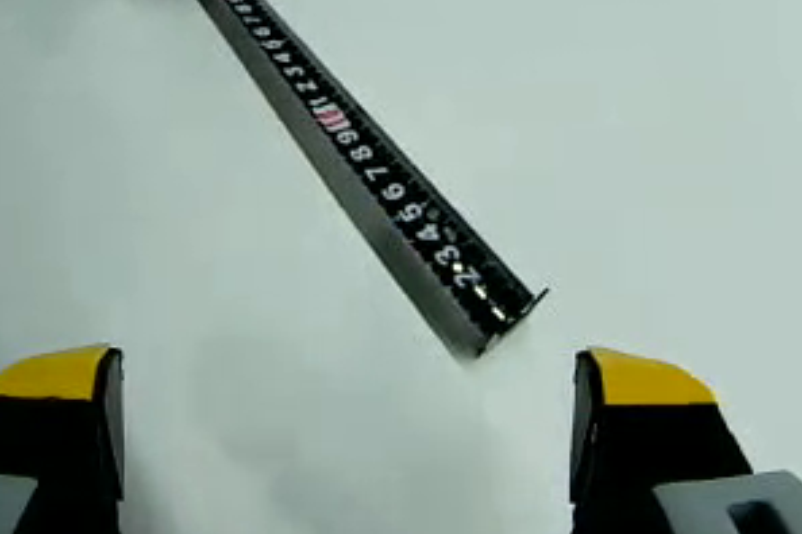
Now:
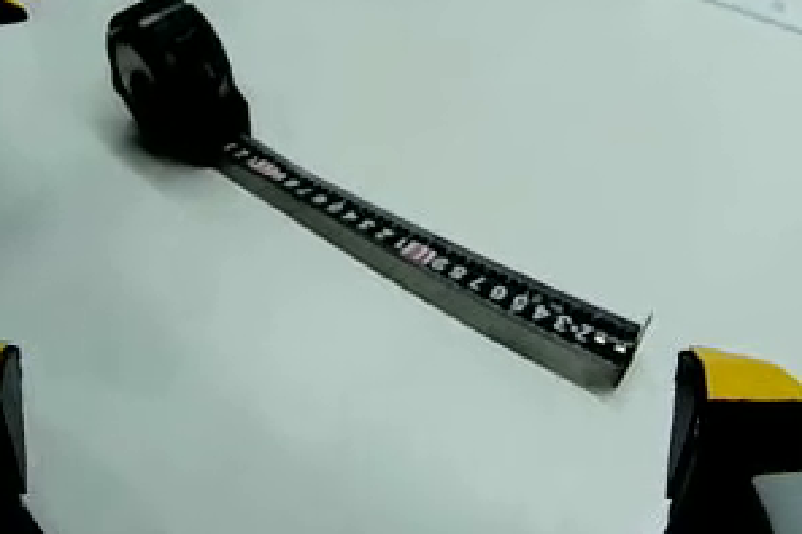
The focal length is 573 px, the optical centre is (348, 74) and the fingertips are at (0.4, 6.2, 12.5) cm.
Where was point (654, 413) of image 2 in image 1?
[536, 401]
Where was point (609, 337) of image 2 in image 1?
[491, 295]
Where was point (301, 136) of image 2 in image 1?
out of view
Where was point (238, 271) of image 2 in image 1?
[161, 83]
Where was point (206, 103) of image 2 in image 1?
out of view
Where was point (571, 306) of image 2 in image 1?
[466, 238]
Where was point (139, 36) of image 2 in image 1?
out of view
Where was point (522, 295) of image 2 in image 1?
[418, 204]
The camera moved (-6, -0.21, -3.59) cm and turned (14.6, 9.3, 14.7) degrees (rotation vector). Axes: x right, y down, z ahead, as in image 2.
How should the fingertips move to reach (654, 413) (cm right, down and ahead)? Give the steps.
Match in image 1: (536, 401)
Lens distortion: too large to triangulate
Depth by eye ≈ 16.7 cm
Right of the camera ≈ 11.7 cm
Down from the camera ≈ 12.9 cm
Offset = (right, down, depth) - fingertips = (11.7, 12.9, 16.7) - (0.4, 6.2, 12.5) = (11.3, 6.7, 4.2) cm
Would closing now pinch that exact spot? no
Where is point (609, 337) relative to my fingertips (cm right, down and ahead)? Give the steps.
Match in image 1: (491, 295)
Lens distortion: too large to triangulate
Depth by eye ≈ 18.7 cm
Right of the camera ≈ 10.0 cm
Down from the camera ≈ 10.1 cm
Offset = (right, down, depth) - fingertips = (10.0, 10.1, 18.7) - (0.4, 6.2, 12.5) = (9.6, 3.9, 6.2) cm
Would closing now pinch that exact spot? no
